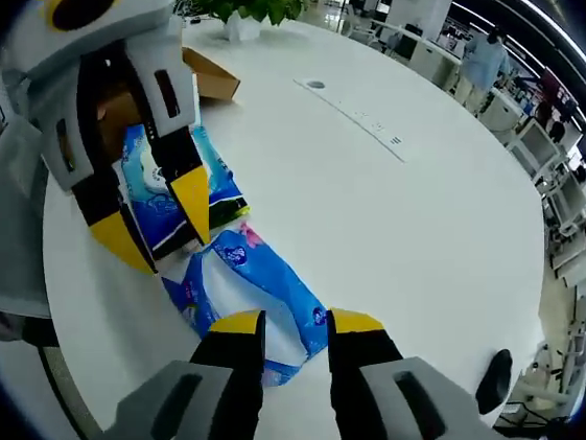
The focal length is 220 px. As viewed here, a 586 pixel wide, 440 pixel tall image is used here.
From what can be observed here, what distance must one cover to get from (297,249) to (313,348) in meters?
0.108

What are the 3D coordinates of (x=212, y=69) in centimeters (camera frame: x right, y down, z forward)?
(-16.3, -30.0, 34.5)

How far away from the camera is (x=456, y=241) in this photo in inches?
9.95

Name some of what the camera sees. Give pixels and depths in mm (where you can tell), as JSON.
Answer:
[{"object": "blue soft pack", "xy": [241, 271], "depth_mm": 148}, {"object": "shoe box", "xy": [211, 75]}]

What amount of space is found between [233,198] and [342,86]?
0.396 metres

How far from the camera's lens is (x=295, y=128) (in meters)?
0.318

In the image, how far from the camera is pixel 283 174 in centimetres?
27.0

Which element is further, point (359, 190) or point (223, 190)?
point (359, 190)

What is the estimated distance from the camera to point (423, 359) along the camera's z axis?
0.572 ft

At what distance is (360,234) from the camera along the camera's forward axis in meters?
0.241

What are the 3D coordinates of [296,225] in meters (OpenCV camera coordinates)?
(0.003, 0.006, 0.237)

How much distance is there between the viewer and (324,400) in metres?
0.151

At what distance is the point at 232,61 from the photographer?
0.451 meters

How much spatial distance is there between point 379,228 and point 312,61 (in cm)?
51.4

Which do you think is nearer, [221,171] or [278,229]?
[221,171]

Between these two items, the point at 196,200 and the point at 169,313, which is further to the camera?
the point at 169,313

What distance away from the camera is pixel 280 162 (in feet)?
0.915

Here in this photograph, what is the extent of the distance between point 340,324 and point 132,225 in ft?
0.373
